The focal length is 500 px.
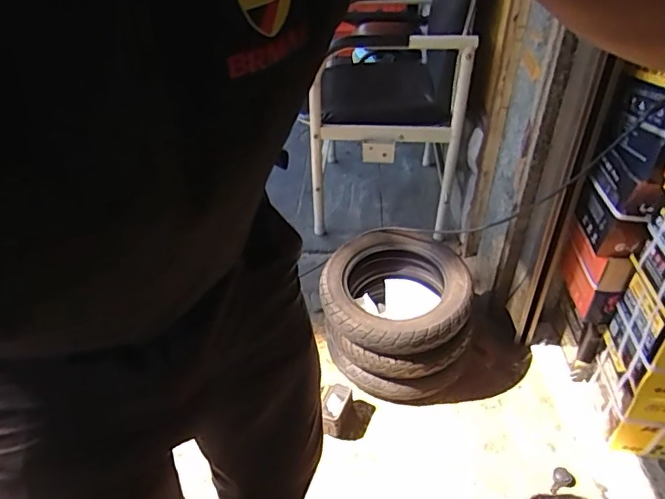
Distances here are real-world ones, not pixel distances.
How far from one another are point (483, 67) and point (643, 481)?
105.2cm

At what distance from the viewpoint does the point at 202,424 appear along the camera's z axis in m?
0.582

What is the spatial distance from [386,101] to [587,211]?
0.677 meters

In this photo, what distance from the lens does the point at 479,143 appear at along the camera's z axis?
53.73 inches

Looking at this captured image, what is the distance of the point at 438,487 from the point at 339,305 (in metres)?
0.461

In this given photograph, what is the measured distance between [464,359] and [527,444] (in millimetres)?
251

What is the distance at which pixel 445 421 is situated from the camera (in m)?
1.205

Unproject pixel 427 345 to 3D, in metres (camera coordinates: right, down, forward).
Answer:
(0.217, 0.220, 1.141)

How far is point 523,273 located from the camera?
4.173 ft

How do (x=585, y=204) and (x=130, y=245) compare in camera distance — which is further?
(x=585, y=204)

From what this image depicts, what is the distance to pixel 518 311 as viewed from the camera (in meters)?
1.315

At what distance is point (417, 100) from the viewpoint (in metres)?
1.457

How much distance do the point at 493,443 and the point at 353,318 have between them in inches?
16.92

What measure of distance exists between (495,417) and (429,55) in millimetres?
995

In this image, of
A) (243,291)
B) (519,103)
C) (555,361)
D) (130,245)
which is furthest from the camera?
(555,361)

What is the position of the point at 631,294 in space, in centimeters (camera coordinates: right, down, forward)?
(61.7, 9.3, 103.9)

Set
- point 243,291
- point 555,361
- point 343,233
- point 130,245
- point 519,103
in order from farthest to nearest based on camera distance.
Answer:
point 343,233 → point 555,361 → point 519,103 → point 243,291 → point 130,245

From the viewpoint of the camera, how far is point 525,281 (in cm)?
127.0

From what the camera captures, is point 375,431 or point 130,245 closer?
point 130,245

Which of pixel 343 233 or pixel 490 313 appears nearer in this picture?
pixel 490 313

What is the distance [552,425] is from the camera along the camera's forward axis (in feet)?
3.877

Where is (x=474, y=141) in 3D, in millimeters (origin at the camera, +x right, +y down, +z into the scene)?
(391, -296, 1381)

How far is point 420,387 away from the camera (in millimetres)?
1206
